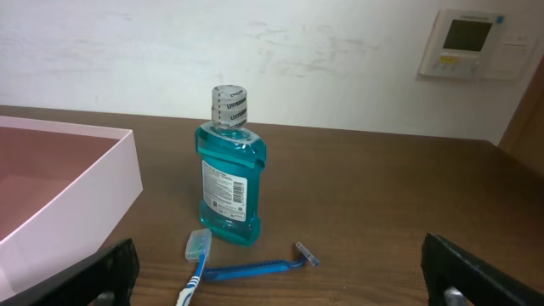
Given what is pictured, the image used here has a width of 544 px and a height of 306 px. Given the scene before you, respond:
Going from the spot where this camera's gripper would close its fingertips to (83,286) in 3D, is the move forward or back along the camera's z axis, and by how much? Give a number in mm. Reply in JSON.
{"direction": "back", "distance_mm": 26}

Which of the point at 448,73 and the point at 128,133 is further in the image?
the point at 448,73

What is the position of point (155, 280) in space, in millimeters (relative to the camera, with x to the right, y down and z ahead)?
(-112, 126, 269)

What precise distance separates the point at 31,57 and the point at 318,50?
1.900ft

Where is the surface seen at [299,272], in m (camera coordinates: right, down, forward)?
(0.032, 0.128, 0.291)

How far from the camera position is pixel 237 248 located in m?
0.311

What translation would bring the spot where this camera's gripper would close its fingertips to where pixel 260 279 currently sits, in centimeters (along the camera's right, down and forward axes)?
(-0.9, 9.5, 18.5)

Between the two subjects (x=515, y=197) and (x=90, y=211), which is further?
(x=515, y=197)

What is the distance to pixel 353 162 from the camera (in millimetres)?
511

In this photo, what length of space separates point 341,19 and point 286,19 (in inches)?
4.13

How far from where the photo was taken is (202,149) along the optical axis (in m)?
0.272

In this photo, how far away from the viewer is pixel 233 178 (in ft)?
0.875

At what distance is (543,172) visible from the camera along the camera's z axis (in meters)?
0.563

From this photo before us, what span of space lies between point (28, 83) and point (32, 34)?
10.9 centimetres

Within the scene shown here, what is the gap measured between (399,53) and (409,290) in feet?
1.508

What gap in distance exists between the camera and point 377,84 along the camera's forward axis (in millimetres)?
594

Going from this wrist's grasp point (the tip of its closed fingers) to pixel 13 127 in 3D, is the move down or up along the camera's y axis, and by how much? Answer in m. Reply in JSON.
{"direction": "up", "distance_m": 0.065}

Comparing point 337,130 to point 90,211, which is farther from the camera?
point 337,130

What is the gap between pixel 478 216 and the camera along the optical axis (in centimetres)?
40.7

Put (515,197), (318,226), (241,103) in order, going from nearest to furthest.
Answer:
(241,103), (318,226), (515,197)

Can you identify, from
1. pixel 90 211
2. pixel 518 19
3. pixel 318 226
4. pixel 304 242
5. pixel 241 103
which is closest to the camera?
pixel 241 103

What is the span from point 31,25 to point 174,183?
1.450ft

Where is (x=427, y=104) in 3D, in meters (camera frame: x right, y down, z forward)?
(0.357, -0.106, 0.620)

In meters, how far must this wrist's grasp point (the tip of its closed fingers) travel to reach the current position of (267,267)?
0.208

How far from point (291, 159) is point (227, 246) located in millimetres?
230

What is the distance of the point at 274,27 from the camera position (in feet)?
1.750

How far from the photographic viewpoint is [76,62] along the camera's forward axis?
55.8 cm
